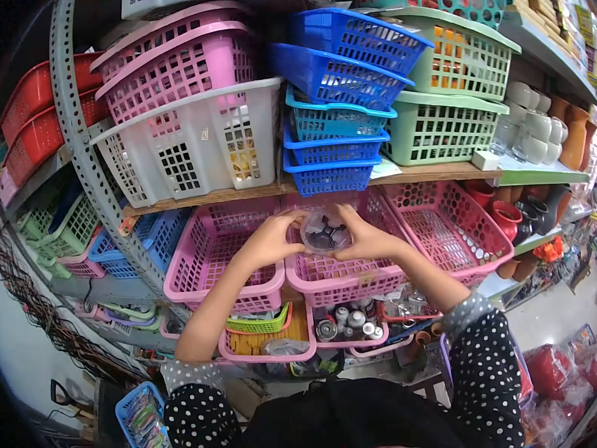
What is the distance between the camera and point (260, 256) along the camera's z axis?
0.360 metres

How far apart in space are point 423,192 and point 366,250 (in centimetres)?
59.3

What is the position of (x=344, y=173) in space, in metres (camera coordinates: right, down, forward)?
(0.061, -0.068, 0.300)

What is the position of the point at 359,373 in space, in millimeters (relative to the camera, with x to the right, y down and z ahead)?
(386, 1011, 1261)

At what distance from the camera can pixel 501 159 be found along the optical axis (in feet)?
1.385

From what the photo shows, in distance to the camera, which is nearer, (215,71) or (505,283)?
(215,71)

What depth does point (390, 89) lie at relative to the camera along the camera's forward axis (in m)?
0.209

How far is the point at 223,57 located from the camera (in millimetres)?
246

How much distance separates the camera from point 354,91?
0.208 metres

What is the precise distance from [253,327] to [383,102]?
0.655 metres

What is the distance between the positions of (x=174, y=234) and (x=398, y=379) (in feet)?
5.140

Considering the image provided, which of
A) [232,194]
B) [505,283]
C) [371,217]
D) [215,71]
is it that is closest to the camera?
[215,71]

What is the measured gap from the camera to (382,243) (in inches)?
13.59

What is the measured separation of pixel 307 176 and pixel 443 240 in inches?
24.39

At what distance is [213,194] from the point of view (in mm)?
369

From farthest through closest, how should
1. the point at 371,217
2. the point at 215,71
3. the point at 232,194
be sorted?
1. the point at 371,217
2. the point at 232,194
3. the point at 215,71

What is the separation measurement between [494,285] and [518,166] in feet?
2.911

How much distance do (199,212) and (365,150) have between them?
0.652 meters

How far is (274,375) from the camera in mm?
1048

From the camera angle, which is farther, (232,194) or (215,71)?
(232,194)

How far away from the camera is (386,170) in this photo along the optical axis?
356mm

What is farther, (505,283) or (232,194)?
(505,283)

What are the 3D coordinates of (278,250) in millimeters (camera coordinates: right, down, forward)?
(-33, 43, 375)
